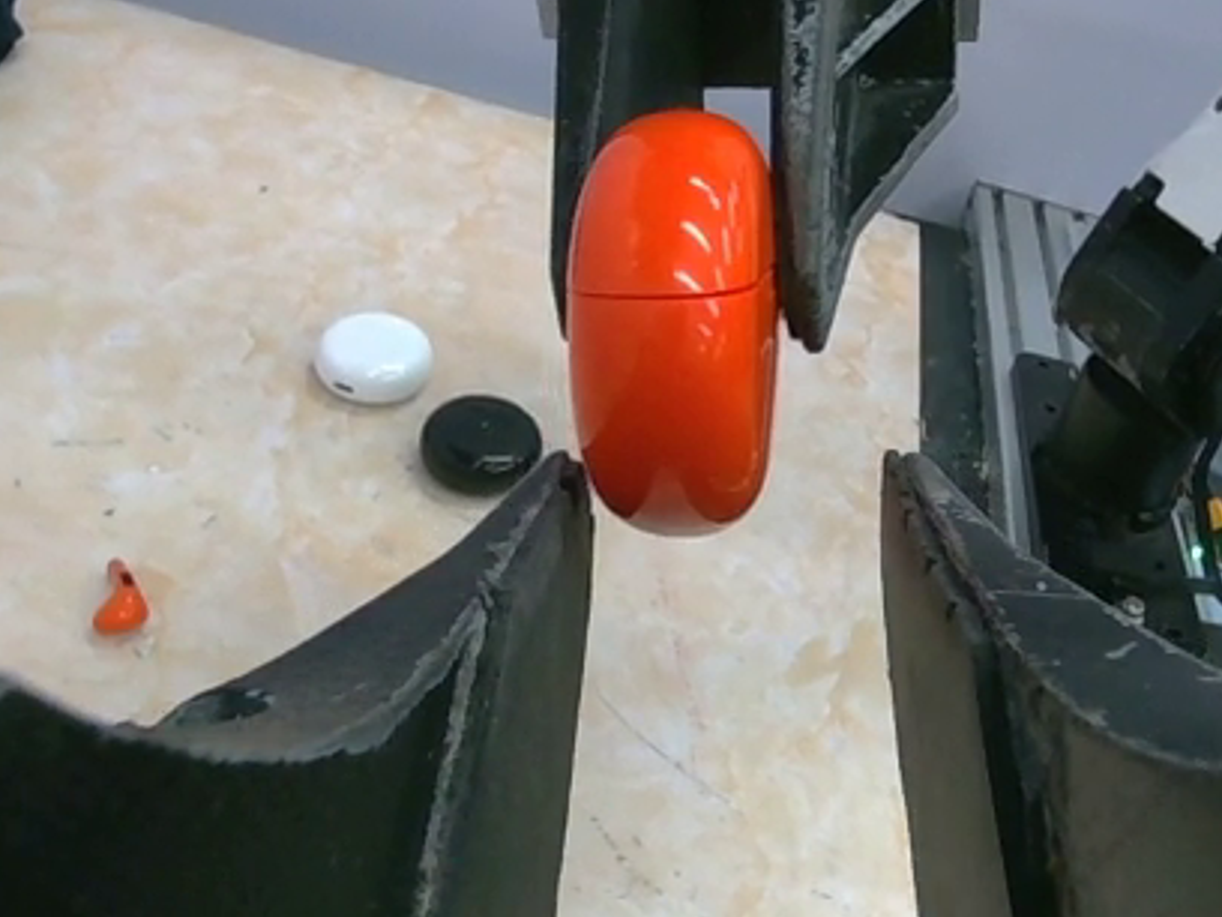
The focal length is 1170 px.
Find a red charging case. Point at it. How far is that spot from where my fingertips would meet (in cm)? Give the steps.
Where the fingertips would meet: at (738, 482), depth ≈ 14.9 cm
Red charging case: at (672, 325), depth ≈ 11.5 cm
Ahead = object depth - fingertip depth = 11.5 - 14.9 = -3.4 cm
Right of the fingertips ≈ -0.7 cm
Down from the fingertips ≈ -2.0 cm
Distance = √(ahead² + right² + down²) = √((-3.4)² + (-0.7)² + (-2.0)²) = 4.0 cm
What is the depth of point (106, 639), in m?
0.378
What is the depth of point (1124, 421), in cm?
51.2
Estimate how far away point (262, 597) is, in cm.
40.5
